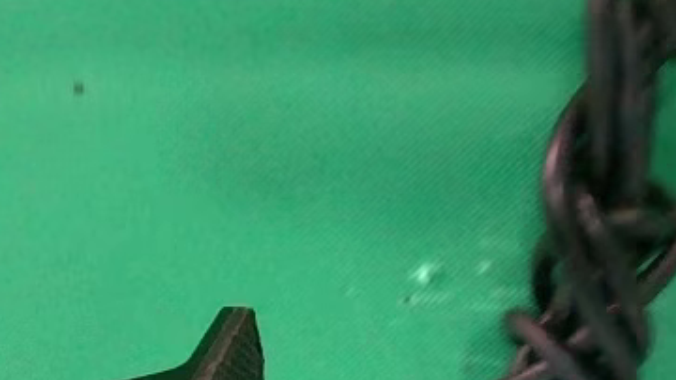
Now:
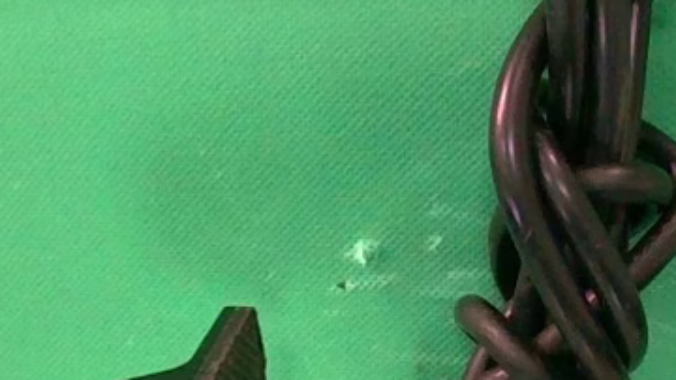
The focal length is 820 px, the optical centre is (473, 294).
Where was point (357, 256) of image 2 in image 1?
[421, 277]
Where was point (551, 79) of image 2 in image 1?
[585, 143]
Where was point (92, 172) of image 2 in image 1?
[209, 205]
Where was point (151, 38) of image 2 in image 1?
[264, 101]
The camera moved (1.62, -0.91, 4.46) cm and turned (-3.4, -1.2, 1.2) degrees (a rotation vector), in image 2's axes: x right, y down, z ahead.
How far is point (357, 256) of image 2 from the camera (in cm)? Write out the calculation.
In image 1: (421, 277)
Lens distortion: small
With the camera's turn undone = (421, 277) rotated by (3.4, 1.2, -1.2) degrees = (437, 229)
Shift in x = 437 - 357 = 80 px
Pixels from centre = 437 - 473 = -36 px
Depth = (focal length · move right - pixels from centre · move ahead) / shift = (820 · 1.62 - (-36) · 4.46) / 80 = (1328.4 - (-160.56)) / 80 = 1488.96 / 80 = 18.6 cm
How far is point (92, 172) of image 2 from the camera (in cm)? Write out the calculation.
In image 1: (209, 205)
Lens distortion: small
With the camera's turn undone = (209, 205) rotated by (3.4, 1.2, -1.2) degrees = (223, 162)
Shift in x = 223 - 92 = 131 px
Pixels from centre = 223 - 473 = -250 px
Depth = (focal length · move right - pixels from centre · move ahead) / shift = (820 · 1.62 - (-250) · 4.46) / 131 = (1328.4 - (-1115)) / 131 = 2443.4 / 131 = 18.7 cm
